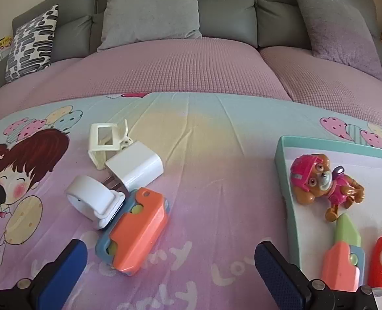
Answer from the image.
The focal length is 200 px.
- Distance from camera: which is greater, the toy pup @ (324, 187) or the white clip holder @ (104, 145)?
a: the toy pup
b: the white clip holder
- b
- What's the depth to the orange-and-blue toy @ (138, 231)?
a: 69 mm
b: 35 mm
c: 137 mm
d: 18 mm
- c
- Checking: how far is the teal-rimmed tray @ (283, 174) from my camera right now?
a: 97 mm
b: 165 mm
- b
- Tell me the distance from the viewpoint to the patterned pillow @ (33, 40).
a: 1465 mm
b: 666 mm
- b
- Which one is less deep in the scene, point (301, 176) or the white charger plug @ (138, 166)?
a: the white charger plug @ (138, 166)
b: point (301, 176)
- b
